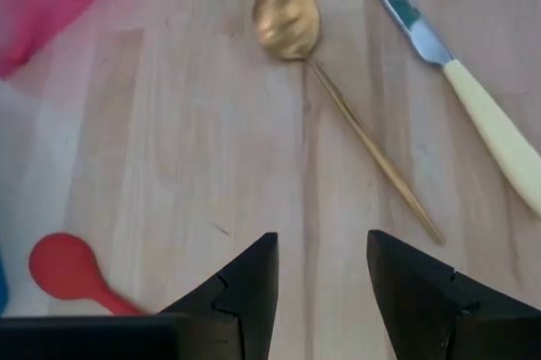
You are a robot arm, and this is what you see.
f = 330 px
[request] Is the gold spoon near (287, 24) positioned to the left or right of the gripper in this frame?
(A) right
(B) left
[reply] (B)
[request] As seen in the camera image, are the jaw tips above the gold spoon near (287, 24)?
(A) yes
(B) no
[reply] (B)
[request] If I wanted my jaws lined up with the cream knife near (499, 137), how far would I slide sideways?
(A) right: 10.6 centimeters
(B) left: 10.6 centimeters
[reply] (A)
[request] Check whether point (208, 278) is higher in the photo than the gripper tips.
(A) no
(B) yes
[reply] (A)
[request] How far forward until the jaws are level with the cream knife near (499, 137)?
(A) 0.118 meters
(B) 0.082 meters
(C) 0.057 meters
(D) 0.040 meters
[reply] (B)
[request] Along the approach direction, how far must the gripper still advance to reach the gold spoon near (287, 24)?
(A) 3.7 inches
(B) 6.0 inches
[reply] (B)
